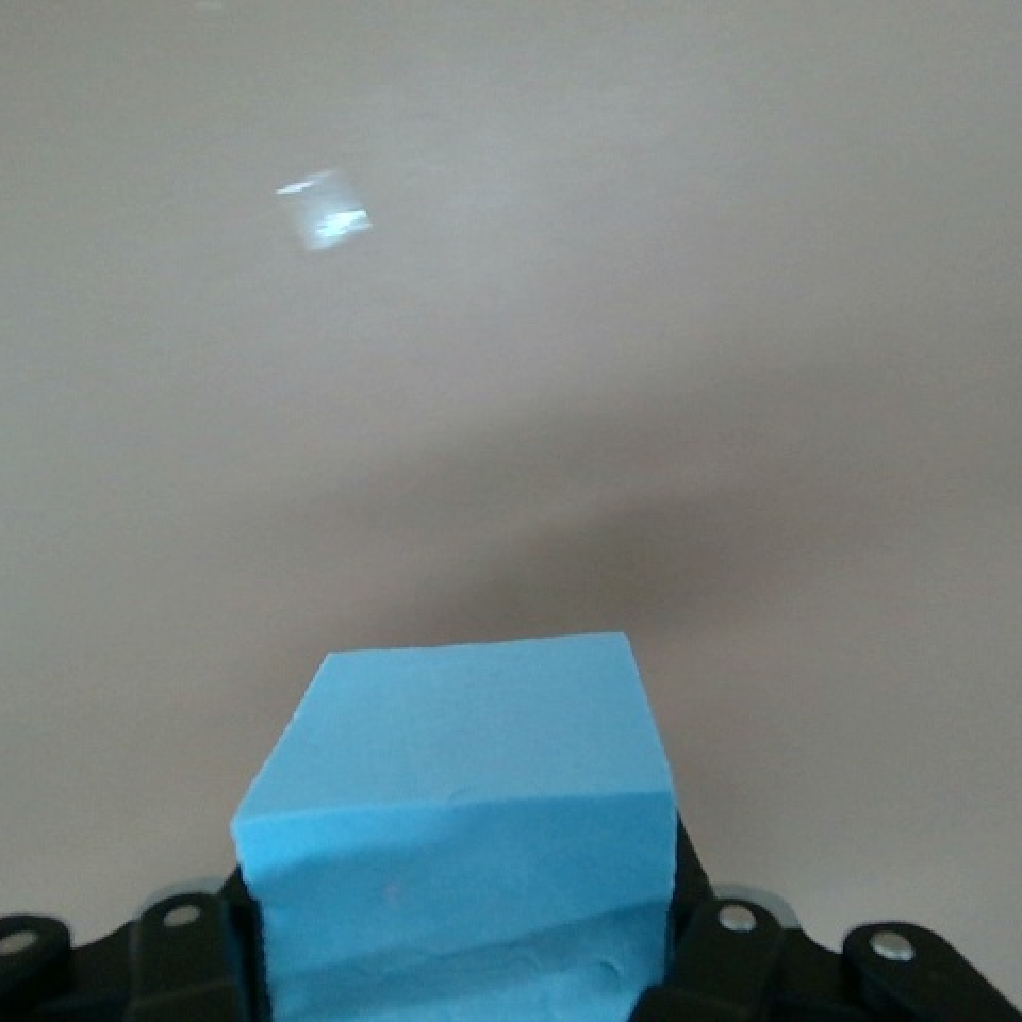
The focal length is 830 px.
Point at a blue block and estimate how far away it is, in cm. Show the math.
Position in the image: (454, 825)
Opposite edges: (233, 828), (676, 828)
Apparent size = 676 − 233 = 443 px
Physical size ≈ 6.0 cm
Depth = focal length × physical size / apparent size = 830 × 6.0 / 443 = 11.2 cm
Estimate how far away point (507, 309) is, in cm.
38.0
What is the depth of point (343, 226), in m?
0.367
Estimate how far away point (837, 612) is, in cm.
42.7
